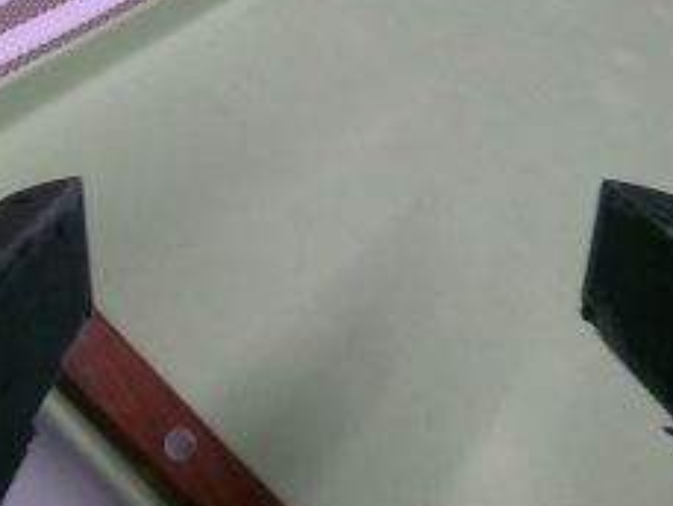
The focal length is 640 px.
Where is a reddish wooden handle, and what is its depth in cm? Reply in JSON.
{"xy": [116, 386], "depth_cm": 13.4}
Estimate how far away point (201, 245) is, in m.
0.164
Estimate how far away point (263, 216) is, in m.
0.172
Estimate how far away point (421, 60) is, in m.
0.220
